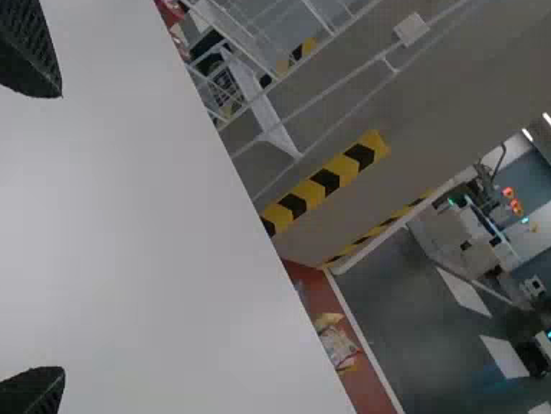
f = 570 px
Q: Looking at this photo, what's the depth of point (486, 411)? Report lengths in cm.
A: about 448.7 cm
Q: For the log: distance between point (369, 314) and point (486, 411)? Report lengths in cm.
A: about 175.5 cm
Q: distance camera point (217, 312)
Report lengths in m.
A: about 0.486 m
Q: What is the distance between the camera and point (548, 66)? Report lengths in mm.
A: about 2467 mm
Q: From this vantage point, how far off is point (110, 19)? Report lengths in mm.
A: about 709 mm
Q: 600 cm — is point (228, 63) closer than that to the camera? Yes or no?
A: yes
